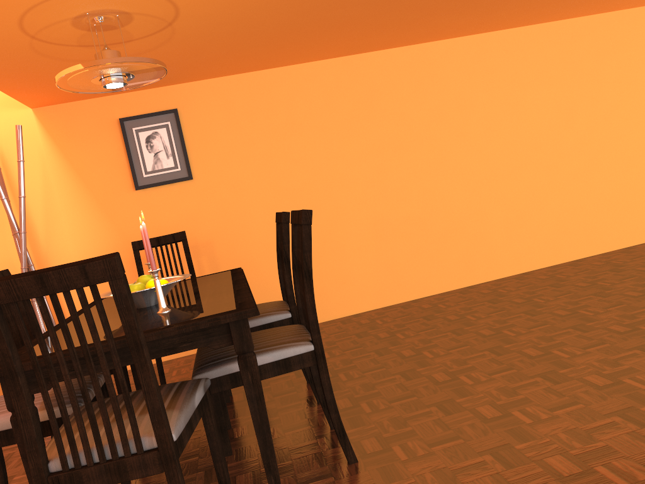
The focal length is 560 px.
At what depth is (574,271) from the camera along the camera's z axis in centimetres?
373

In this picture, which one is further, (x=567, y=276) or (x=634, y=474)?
(x=567, y=276)

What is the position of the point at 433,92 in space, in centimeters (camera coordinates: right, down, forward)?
(77, -103, 385)

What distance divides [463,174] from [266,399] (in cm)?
223

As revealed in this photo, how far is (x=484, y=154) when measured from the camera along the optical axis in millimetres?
3936

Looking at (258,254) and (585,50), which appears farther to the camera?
(585,50)

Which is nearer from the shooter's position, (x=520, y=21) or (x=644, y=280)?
(x=644, y=280)

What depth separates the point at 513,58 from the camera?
3944mm

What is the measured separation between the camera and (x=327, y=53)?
3.56 m

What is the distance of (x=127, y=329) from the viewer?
1.13 metres

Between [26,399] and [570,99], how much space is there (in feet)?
13.1

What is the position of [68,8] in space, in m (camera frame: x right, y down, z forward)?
(-0.96, -0.88, 2.11)

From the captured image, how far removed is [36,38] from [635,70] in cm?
395

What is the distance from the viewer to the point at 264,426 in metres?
1.52

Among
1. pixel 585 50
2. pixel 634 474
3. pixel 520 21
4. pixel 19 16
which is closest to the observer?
pixel 634 474

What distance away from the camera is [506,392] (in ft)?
6.63

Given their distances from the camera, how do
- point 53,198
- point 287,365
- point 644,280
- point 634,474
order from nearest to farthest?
point 634,474 < point 287,365 < point 644,280 < point 53,198

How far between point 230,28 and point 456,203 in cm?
199

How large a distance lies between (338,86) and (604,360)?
7.86 ft

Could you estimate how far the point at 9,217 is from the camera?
10.3 ft

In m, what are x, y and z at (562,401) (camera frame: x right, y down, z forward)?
(0.80, 0.53, 1.86)

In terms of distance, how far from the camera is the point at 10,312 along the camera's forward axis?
7.29 feet

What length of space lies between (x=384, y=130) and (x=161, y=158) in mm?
1483
